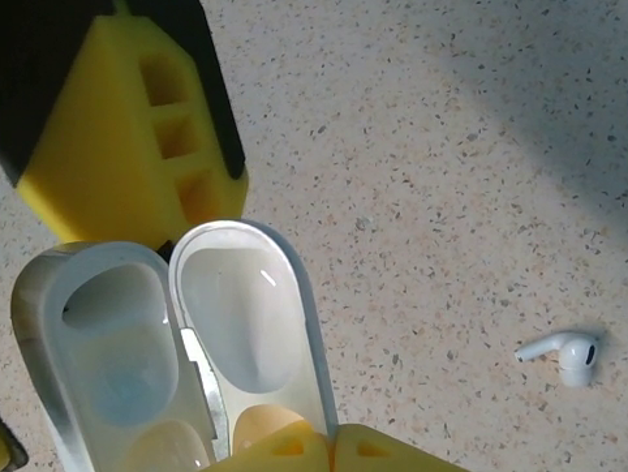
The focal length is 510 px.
Query: What's the range from the camera to the lid at [252, 320]?
A) 4.1 centimeters
B) 8.1 centimeters
Result: B)
Query: Do you think the spot at [223, 4] or the spot at [149, 436] is closer to the camera?
A) the spot at [223, 4]
B) the spot at [149, 436]
Result: B)
Query: how far apart the spot at [373, 447] and the lid at [252, 320]
A) 1.6 centimeters
B) 2.8 centimeters
C) 0.9 centimeters
D) 0.5 centimeters
Result: B)
Query: Tell me how far into the scene the spot at [478, 98] sits, measured from the camera.
A) 15.5 centimeters
B) 26.3 centimeters
Result: B)
Query: From this vantage point, how far off is the spot at [373, 447]?
A) 11.2 centimeters
B) 7.8 centimeters
Result: B)
